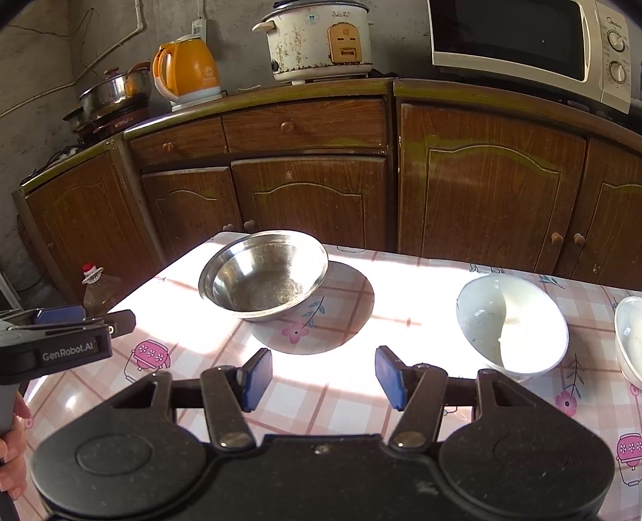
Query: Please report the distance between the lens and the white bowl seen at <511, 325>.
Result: 29.1 centimetres.
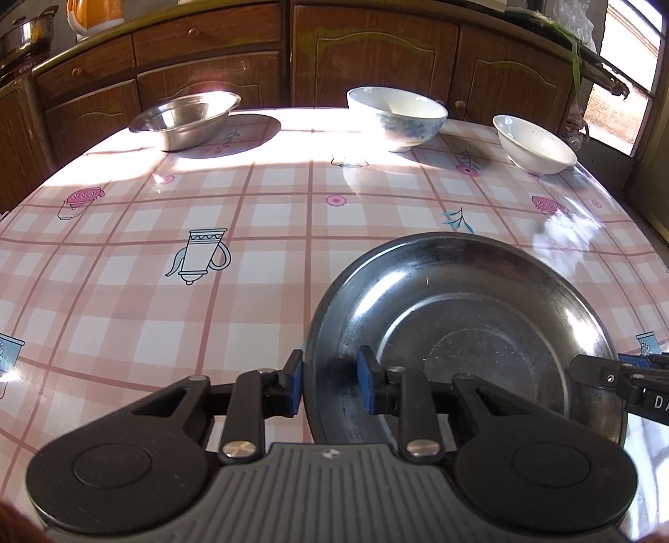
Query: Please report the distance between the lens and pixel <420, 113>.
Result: 37.9 centimetres.
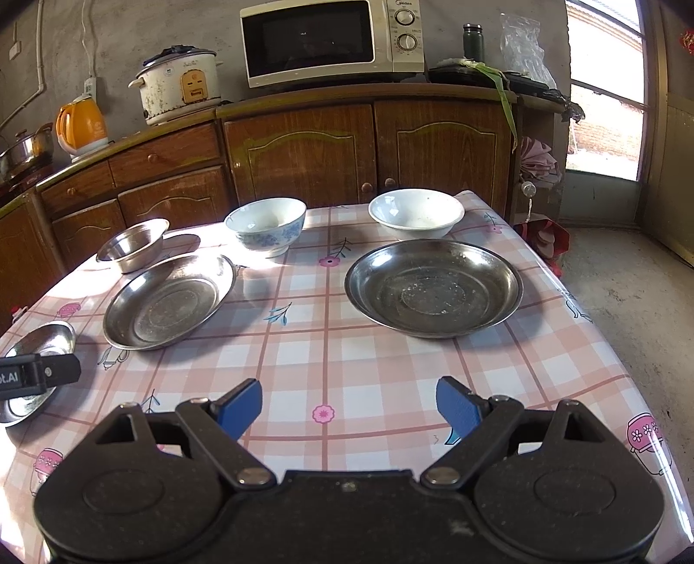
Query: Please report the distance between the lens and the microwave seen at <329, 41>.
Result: 61.8 centimetres.
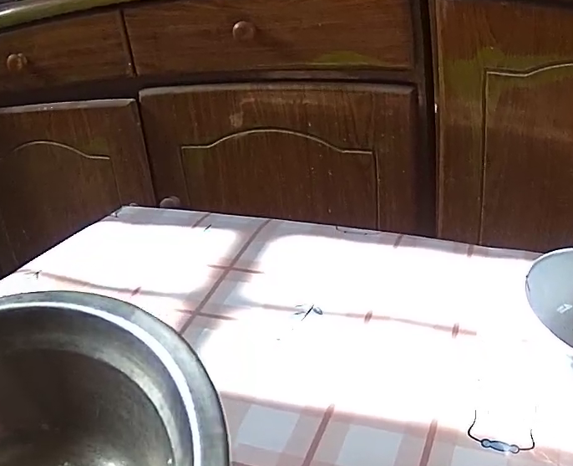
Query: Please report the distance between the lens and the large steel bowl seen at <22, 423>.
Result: 17.6 centimetres.
